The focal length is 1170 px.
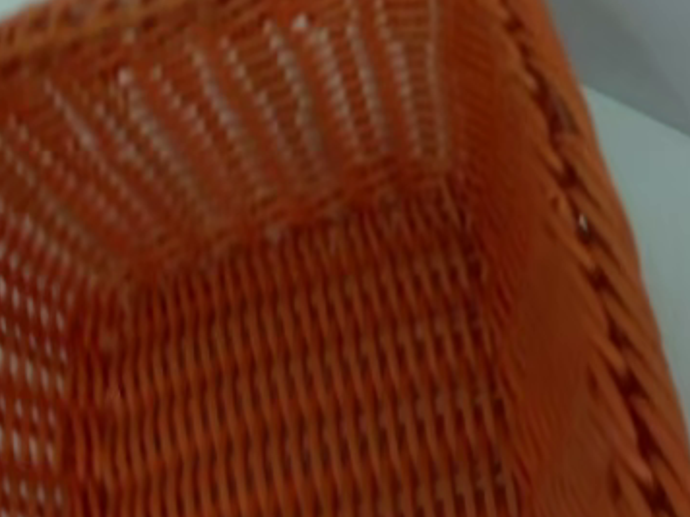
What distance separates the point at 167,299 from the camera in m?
0.395

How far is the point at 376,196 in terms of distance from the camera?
0.387m

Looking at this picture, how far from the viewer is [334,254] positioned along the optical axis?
0.383m

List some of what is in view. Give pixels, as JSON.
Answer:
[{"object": "basket", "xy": [268, 421]}]

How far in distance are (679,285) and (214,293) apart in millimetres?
150

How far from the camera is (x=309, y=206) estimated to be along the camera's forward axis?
39.0 centimetres

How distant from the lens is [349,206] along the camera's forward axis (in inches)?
15.32

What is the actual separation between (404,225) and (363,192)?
18mm

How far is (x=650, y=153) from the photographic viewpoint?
0.367m

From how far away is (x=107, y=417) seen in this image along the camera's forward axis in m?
0.375

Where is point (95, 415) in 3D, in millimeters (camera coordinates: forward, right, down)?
(376, -78, 49)

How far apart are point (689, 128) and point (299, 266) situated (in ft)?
0.434

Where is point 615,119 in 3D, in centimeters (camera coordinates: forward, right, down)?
(38.1, 8.9, -4.6)

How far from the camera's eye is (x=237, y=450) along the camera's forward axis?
0.353 meters

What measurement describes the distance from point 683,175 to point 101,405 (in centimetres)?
19.6
